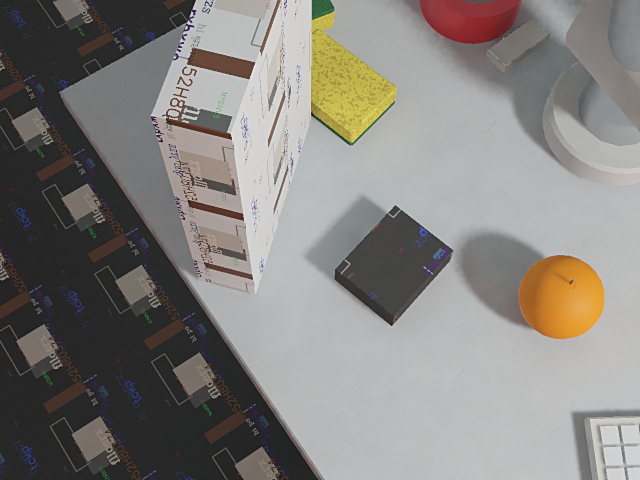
Estimate the distance from the camera to the block @ (x=517, y=45).
105.6 centimeters

What depth does the camera see the sponge @ (x=346, y=90) at?
101.3 centimeters

Depth reading at the box @ (x=235, y=129)?
67.0 centimeters

How far is the spot at pixel (x=240, y=93) from where the picture was taken?
67.4 centimeters

Can you estimate how far the box @ (x=235, y=129) is from the sponge @ (x=346, y=90)?
36.2 centimeters

Depth reading at the spot at pixel (x=191, y=214)?
81.1 centimeters

